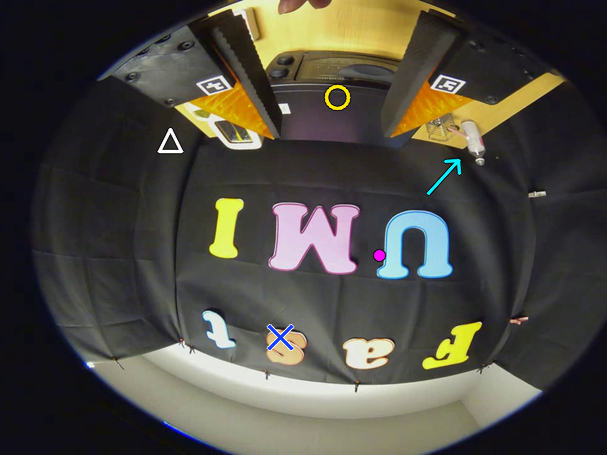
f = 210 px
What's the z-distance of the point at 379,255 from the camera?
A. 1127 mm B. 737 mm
B. 737 mm
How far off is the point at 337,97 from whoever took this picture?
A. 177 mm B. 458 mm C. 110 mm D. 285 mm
D. 285 mm
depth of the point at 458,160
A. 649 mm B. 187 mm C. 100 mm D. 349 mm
A. 649 mm
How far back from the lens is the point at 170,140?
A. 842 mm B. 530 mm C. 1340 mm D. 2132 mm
A. 842 mm
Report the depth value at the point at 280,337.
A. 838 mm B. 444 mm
A. 838 mm
